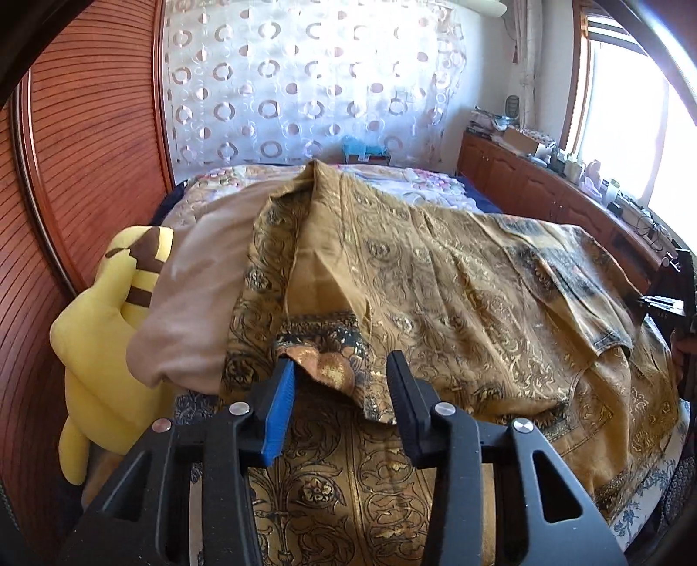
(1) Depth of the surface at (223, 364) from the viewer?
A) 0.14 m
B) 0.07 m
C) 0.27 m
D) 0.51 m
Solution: A)
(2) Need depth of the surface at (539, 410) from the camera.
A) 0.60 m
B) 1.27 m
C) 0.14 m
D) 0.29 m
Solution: C)
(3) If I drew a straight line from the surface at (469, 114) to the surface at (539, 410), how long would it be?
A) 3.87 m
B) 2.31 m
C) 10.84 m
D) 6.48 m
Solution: B)
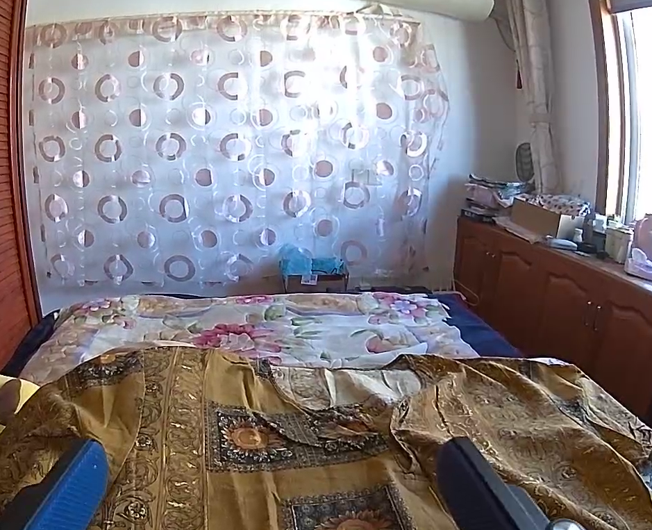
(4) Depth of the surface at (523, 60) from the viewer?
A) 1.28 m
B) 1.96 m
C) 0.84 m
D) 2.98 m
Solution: B)
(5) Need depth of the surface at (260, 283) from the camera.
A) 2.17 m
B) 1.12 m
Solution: A)
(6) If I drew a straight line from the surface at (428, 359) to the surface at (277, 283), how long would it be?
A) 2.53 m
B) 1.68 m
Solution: B)
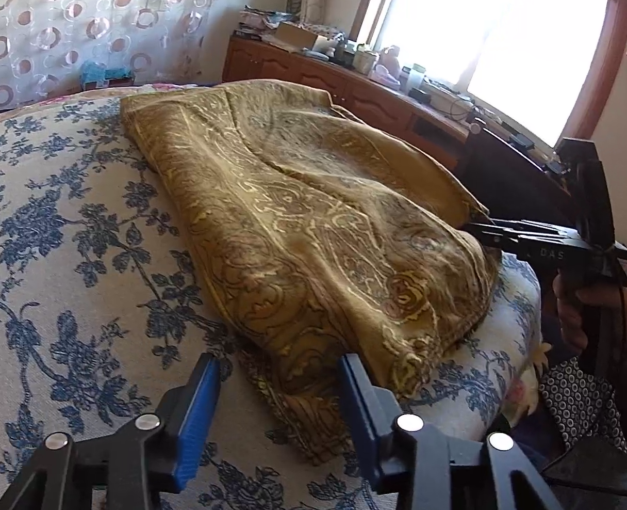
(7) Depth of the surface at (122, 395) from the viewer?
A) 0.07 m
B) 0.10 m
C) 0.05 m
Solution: B)
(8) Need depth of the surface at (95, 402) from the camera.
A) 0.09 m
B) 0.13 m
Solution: A)
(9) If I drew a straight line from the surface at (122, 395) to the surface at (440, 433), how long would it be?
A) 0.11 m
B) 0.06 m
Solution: A)
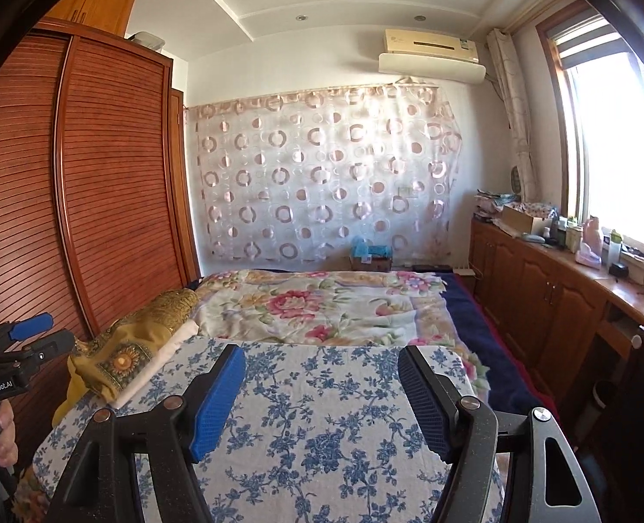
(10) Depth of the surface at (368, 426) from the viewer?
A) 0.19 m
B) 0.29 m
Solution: B)
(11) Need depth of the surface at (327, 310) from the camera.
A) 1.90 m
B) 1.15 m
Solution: B)
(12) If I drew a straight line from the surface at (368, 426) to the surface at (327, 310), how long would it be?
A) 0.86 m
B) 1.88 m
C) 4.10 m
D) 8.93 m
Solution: A)
